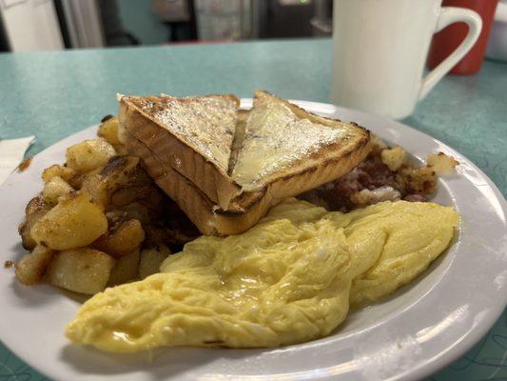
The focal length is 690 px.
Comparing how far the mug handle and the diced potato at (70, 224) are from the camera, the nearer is the diced potato.
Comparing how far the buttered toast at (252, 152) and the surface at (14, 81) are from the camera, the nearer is the buttered toast at (252, 152).
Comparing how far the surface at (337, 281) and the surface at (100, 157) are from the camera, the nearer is the surface at (337, 281).
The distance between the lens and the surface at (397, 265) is 0.31m.
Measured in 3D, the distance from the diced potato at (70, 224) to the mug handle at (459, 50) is 0.30m.
